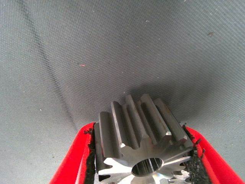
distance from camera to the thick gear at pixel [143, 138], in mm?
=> Approx. 64 mm.
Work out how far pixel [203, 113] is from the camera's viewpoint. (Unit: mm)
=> Approx. 112 mm.
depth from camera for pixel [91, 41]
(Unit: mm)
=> Approx. 75 mm.
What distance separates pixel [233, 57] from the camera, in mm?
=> Approx. 84 mm.
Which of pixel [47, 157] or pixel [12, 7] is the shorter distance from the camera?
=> Pixel [12, 7].
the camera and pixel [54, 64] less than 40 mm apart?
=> No.
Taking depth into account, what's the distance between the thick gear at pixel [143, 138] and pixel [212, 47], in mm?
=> Approx. 61 mm.
